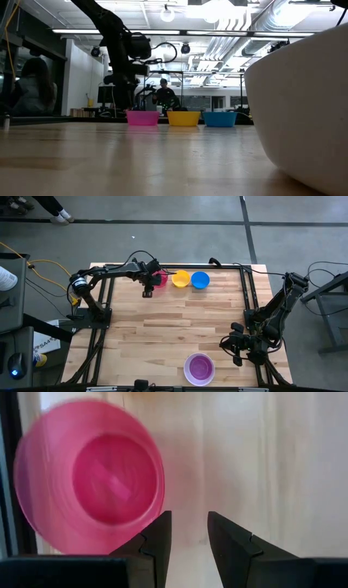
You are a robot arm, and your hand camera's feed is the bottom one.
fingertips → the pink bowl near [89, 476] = 12.1 cm
